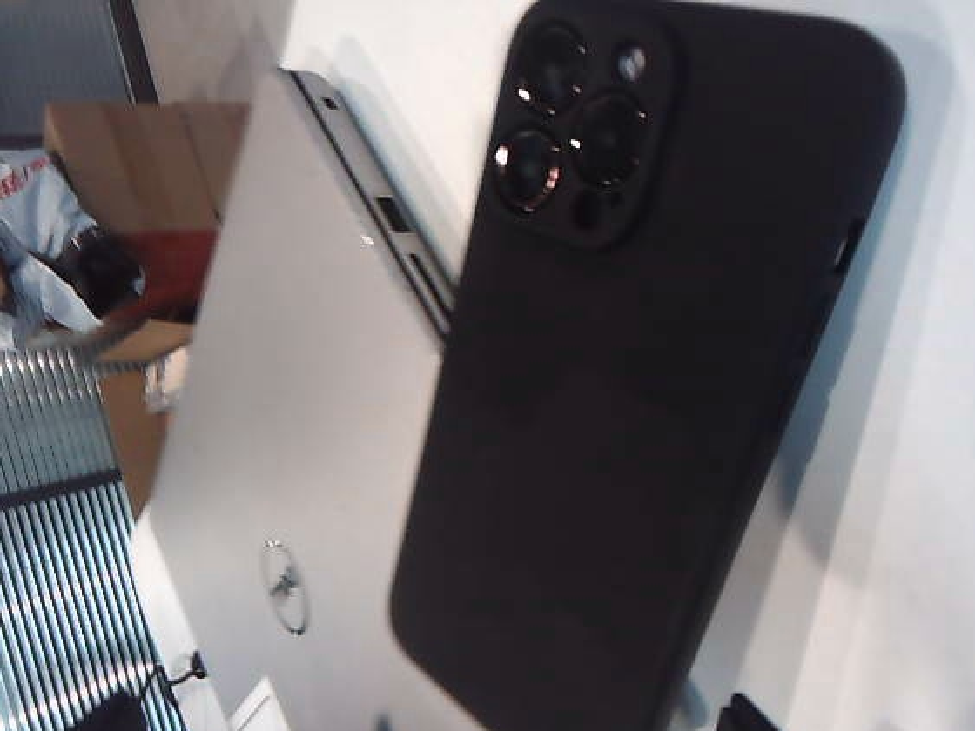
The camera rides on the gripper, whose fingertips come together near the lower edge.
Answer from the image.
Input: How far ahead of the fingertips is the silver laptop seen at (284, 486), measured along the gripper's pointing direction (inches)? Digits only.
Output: 6.9
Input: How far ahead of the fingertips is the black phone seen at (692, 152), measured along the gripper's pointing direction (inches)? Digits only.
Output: 3.3
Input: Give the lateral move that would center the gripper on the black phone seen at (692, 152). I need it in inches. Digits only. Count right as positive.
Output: 1.6
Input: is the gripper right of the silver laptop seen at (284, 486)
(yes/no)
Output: yes
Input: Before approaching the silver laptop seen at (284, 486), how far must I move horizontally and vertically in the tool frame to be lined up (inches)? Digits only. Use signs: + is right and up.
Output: -3.1, -3.8
